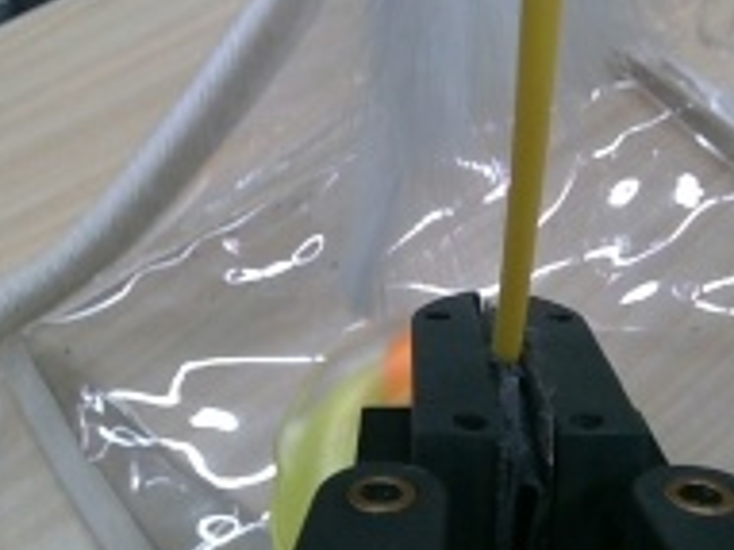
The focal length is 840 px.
Taking depth into account, what's the distance between the spot at (643, 228) and the spot at (463, 359)? Reply in plain English.
Answer:
A straight line from the spot at (643, 228) to the spot at (463, 359) would be 19.9 centimetres long.
what is distance of the spot at (601, 459) to the camera
Reply in plain English.
Answer:
The spot at (601, 459) has a depth from the camera of 7.9 centimetres.
Please determine how far apart the spot at (678, 217) and the spot at (355, 205) are. Reply in plain English.
Answer:
In the real scene, the spot at (678, 217) and the spot at (355, 205) are separated by 11.0 centimetres, point to point.
In this image, which is closer: the spot at (355, 205) or the spot at (551, 432)? Reply in plain English.
Answer:
Of the two, the spot at (355, 205) and the spot at (551, 432), the one nearest the camera is the spot at (551, 432).
